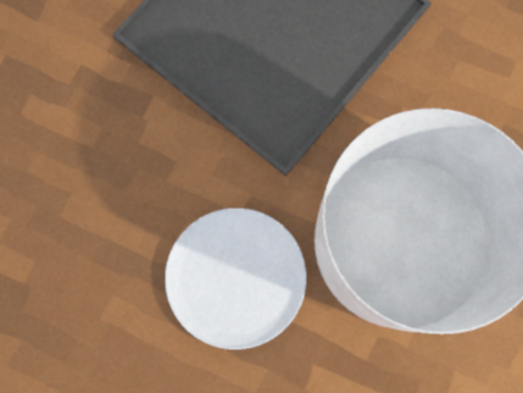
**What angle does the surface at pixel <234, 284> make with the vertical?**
90 deg

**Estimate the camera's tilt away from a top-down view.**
12 deg

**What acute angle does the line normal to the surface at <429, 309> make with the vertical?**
0 deg

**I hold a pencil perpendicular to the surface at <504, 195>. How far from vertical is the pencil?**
88 deg

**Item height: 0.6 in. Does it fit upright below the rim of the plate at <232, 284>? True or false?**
false

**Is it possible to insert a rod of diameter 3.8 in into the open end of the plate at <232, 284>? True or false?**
true

